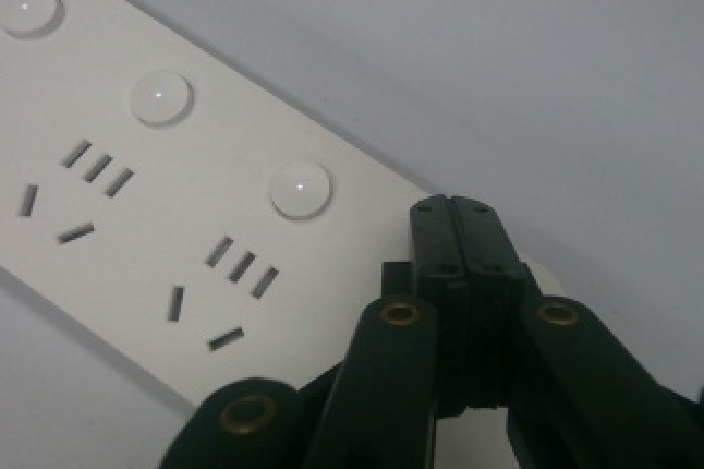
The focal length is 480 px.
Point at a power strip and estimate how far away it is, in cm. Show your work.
Location: (171, 201)
Edges: (50, 297), (205, 53)
Apparent size = √((205 - 50)² + (297 - 53)²) = 289 px
True size ≈ 6.6 cm
Depth = focal length × true size / apparent size = 480 × 6.6 / 289 = 11.0 cm
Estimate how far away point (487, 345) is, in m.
0.075
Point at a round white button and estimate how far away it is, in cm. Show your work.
Location: (301, 184)
Edges: (271, 190), (330, 190)
Apparent size = 330 - 271 = 59 px
True size ≈ 1.3 cm
Depth = focal length × true size / apparent size = 480 × 1.3 / 59 = 10.6 cm
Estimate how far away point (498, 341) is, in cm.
7.5
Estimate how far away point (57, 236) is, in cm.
10.3
